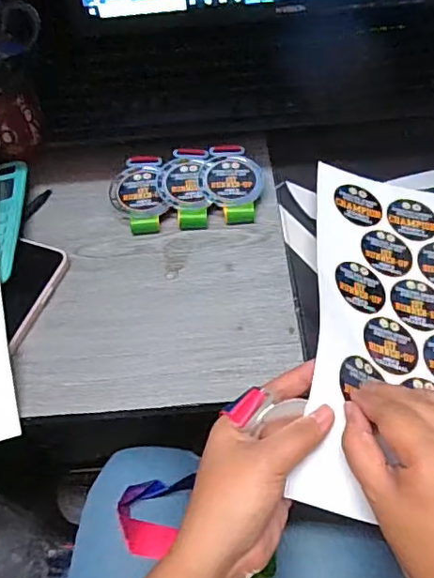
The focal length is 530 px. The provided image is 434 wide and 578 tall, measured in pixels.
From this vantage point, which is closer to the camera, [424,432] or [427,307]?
[424,432]

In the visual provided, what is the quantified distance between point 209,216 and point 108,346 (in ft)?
0.49

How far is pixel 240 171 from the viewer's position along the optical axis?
504 mm

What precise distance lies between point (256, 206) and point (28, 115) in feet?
0.79

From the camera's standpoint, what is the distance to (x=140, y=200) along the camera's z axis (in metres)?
0.49

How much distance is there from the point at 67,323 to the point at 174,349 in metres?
0.09

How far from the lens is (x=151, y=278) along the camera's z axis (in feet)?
1.53

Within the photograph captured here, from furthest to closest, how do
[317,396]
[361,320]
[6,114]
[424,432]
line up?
[6,114]
[361,320]
[317,396]
[424,432]

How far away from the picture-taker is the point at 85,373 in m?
0.42

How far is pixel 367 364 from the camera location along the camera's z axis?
377mm

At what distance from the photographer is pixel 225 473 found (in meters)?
0.32

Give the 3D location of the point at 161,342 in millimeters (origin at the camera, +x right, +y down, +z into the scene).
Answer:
(-45, 43, 434)

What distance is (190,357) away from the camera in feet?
1.39

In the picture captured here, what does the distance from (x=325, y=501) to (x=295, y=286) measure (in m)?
0.17

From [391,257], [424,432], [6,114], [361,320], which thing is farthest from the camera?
[6,114]

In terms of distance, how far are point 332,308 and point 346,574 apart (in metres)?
0.20

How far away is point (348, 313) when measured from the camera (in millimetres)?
394

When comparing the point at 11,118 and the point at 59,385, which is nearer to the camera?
the point at 59,385

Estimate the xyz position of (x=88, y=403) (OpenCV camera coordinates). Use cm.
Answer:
(-9.6, 8.6, 40.0)

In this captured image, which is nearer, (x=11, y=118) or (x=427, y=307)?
(x=427, y=307)

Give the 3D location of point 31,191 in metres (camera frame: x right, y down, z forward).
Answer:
(-0.182, -0.095, 0.522)

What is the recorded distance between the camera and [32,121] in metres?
0.52

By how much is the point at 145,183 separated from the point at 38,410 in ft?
0.74
